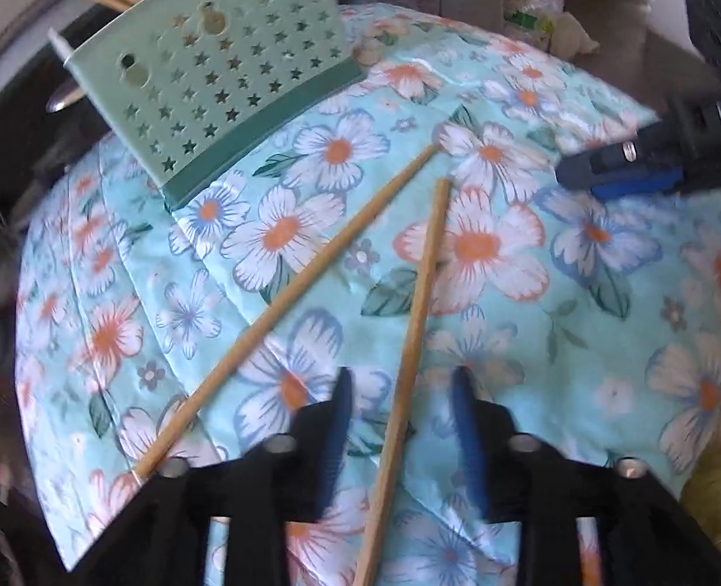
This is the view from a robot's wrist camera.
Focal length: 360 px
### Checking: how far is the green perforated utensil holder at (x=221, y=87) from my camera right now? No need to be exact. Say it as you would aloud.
Twenty centimetres.

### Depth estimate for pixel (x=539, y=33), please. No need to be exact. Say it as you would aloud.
Sixty-five centimetres.

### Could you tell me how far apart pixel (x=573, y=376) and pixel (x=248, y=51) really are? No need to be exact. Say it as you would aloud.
Twenty-six centimetres.

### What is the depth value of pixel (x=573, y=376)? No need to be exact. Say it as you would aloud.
Twelve centimetres.

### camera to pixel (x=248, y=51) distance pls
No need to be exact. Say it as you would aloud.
Nineteen centimetres.

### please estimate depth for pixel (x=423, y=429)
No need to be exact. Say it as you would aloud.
Thirteen centimetres.

